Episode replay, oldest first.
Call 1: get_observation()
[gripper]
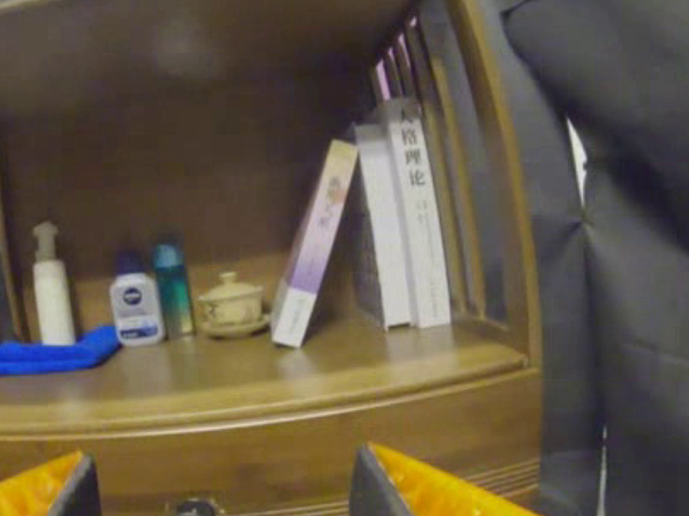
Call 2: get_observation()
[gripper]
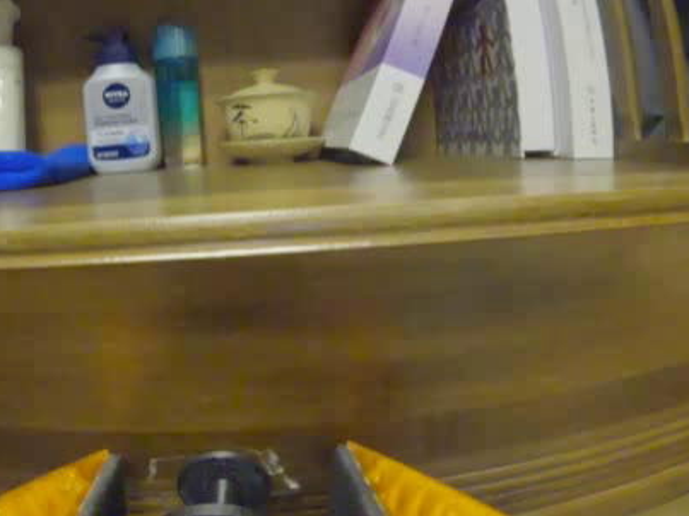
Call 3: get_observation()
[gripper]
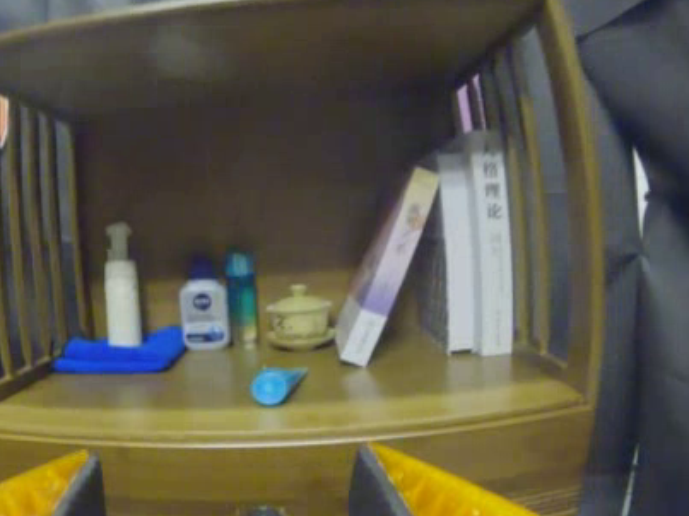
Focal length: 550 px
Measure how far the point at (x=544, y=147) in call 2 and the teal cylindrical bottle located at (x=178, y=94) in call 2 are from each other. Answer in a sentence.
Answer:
Going straight from the point at (x=544, y=147) in call 2 to the teal cylindrical bottle located at (x=178, y=94) in call 2 covers 11.8in.
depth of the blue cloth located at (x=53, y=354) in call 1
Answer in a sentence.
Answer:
The blue cloth located at (x=53, y=354) in call 1 is at a depth of 21.2in.
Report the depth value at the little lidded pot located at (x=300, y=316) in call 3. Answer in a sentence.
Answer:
The distance from the camera to the little lidded pot located at (x=300, y=316) in call 3 comes out to 26.4in.
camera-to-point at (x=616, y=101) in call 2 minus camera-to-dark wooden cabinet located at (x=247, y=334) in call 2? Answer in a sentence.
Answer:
The point at (x=616, y=101) in call 2 is more remote from the camera than the dark wooden cabinet located at (x=247, y=334) in call 2 by 7.8in.
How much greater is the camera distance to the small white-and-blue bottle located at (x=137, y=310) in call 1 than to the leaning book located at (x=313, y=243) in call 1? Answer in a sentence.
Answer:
Compared with the leaning book located at (x=313, y=243) in call 1, the small white-and-blue bottle located at (x=137, y=310) in call 1 is farther from the lens by 3.7in.
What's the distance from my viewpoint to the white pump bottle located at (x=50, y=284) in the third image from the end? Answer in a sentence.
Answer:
The z-distance from the camera to the white pump bottle located at (x=50, y=284) in the third image from the end is 25.0in.
